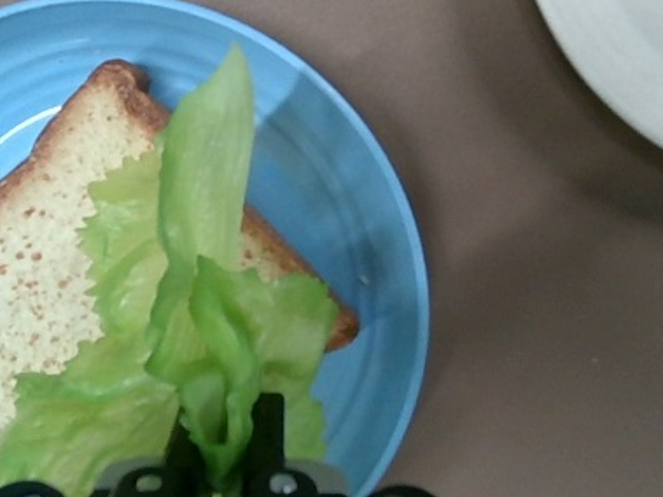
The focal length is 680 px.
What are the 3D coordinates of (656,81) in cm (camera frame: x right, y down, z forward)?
(9.9, -5.1, 21.0)

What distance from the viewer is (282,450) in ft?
0.445

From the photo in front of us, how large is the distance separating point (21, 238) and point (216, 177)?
89mm

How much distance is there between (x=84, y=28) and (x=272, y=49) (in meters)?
0.059

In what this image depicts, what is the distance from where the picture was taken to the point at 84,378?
15.9 centimetres

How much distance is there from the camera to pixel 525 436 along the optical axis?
0.248m

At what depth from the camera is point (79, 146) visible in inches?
7.95

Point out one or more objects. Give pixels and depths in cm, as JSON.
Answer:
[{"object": "ruffled green lettuce leaf", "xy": [189, 328], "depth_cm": 14.3}]

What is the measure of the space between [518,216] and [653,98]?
0.054 m

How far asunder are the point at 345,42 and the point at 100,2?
79mm

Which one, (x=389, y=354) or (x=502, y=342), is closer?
(x=389, y=354)

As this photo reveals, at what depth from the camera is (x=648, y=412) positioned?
247mm

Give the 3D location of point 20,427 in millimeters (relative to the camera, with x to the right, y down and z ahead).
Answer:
(-75, 43, 161)

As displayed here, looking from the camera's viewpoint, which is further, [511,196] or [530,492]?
[530,492]

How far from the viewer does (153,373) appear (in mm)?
144

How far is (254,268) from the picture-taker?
0.685 ft

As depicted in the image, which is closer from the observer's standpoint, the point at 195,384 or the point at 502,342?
the point at 195,384

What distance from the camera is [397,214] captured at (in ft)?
0.676
